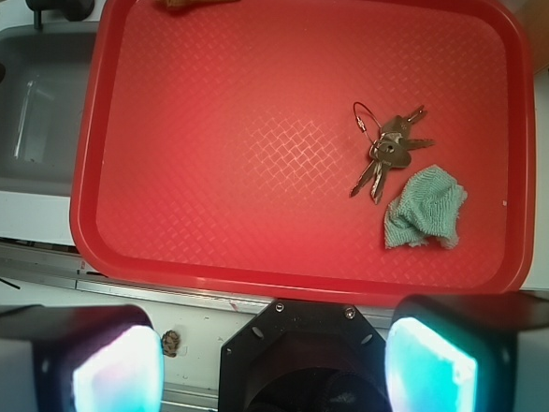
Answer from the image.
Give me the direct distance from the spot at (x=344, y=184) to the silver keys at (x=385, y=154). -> Best guess: 4.7 cm.
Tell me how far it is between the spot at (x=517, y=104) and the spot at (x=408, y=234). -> roughly 17.0 cm
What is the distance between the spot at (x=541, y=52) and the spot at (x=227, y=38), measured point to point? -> Around 30.7 cm.
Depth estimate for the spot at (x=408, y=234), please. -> Its depth is about 27.6 cm.
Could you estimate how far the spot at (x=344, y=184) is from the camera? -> It's 29.1 cm away.
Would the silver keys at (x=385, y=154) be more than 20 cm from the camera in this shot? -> yes
